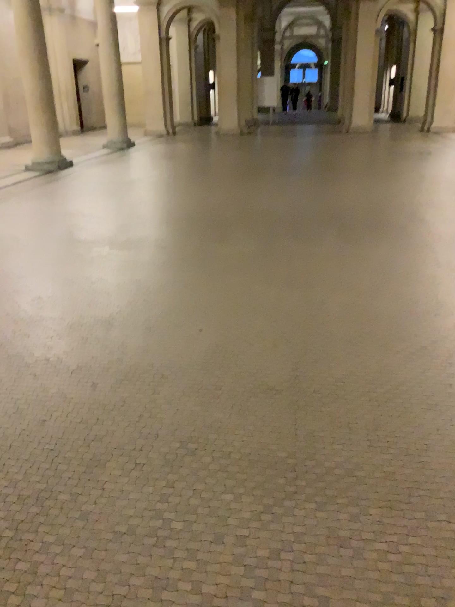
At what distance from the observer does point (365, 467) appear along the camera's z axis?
2.04 m

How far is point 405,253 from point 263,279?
55.4 inches

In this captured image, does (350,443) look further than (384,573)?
Yes

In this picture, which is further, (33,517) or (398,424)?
(398,424)

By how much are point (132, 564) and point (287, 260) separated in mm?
3093

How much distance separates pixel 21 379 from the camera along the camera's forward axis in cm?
270

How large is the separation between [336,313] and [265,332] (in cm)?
56

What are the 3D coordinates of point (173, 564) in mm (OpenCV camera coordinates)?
(-175, 876, 1647)

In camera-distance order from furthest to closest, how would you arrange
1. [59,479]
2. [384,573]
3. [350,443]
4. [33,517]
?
[350,443], [59,479], [33,517], [384,573]

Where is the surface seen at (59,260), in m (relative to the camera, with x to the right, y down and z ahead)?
(-1.49, -0.32, 4.49)

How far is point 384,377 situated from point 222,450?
101 centimetres

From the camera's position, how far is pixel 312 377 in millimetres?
2672

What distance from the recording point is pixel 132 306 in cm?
359

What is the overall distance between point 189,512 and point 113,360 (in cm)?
122

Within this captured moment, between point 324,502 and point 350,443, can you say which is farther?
point 350,443

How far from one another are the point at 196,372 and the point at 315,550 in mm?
1234

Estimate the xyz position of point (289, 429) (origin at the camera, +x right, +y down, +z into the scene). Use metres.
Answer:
(0.28, 0.60, 2.27)

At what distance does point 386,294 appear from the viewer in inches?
145

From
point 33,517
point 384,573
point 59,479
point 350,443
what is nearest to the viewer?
point 384,573

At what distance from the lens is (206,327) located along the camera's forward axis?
10.7 ft

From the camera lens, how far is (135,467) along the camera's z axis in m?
2.06

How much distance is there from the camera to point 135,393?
8.38 feet

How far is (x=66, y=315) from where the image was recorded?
3459 millimetres
